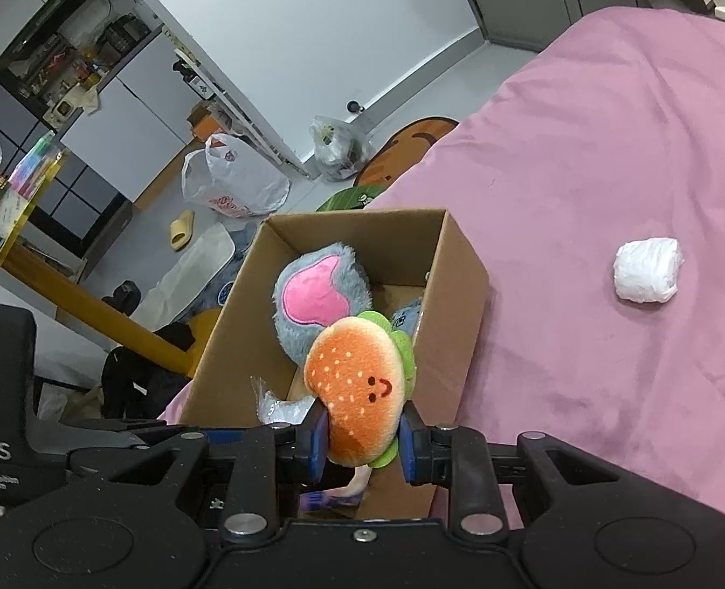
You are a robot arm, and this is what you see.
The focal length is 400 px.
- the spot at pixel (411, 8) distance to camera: 113.5 centimetres.
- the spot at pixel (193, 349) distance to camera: 114.7 centimetres.
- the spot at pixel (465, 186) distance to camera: 34.6 centimetres.
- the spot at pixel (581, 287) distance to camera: 24.7 centimetres.
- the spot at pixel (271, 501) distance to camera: 6.1 centimetres.
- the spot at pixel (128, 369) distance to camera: 106.9 centimetres.
